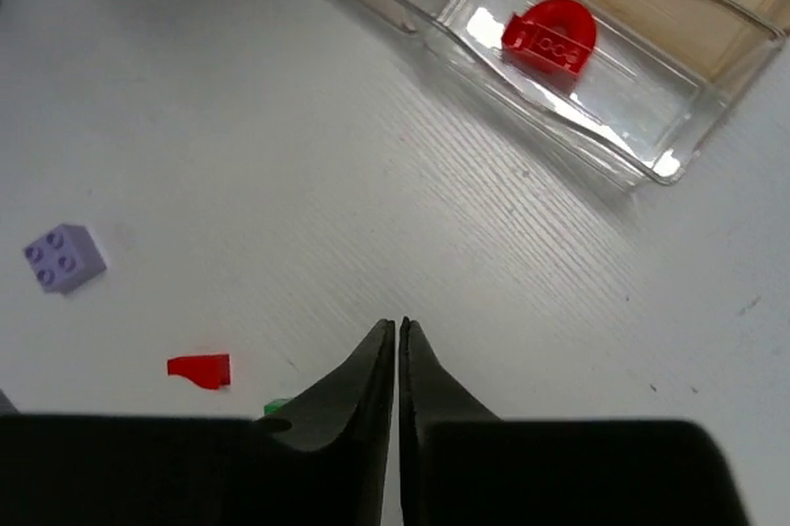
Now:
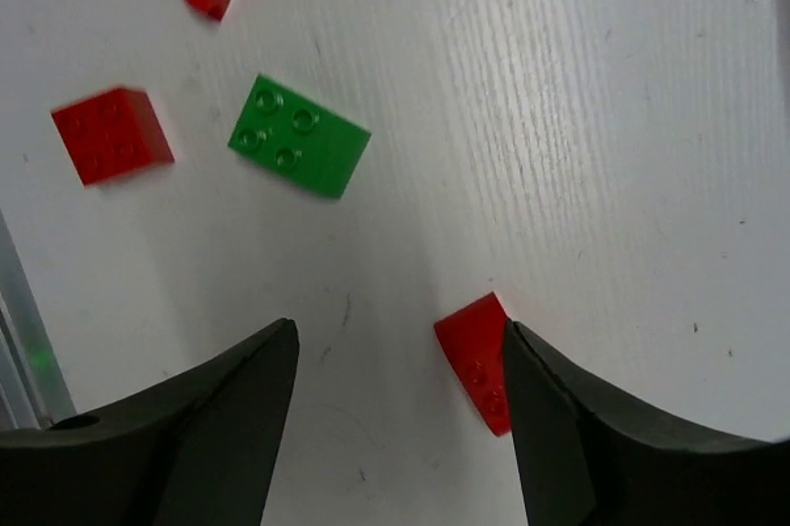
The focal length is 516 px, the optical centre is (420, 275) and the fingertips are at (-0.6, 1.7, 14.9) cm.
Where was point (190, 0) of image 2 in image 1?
[205, 385]
